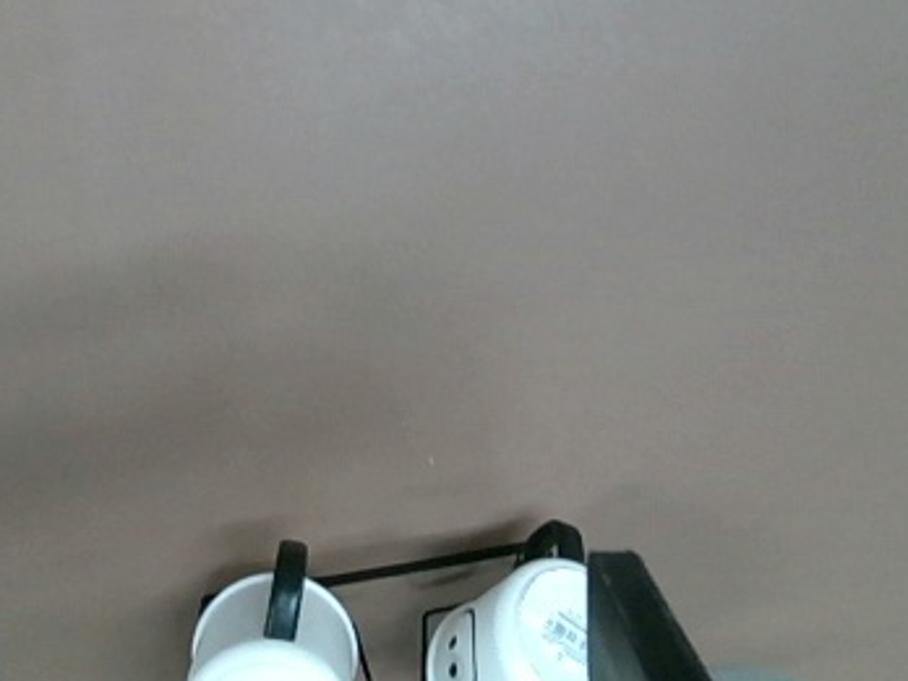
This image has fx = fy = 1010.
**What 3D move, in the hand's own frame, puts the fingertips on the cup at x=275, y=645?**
Seen from the gripper's frame, the fingertips reach the cup at x=275, y=645 by moving 28 millimeters to the left, 196 millimeters down and 314 millimeters forward.

